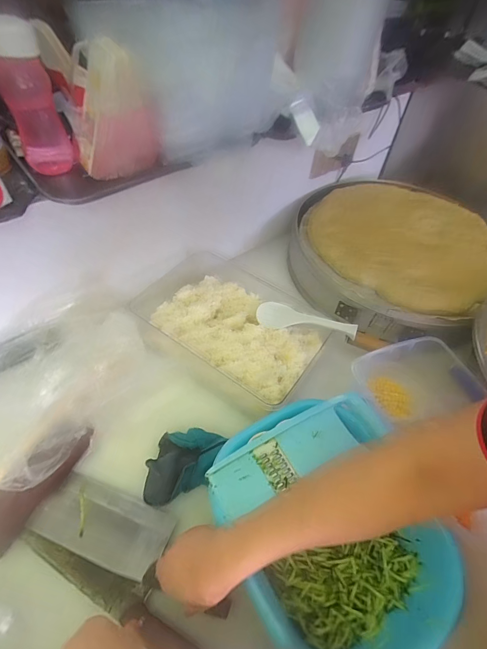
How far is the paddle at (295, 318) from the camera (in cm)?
66.8
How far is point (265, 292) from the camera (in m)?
0.674
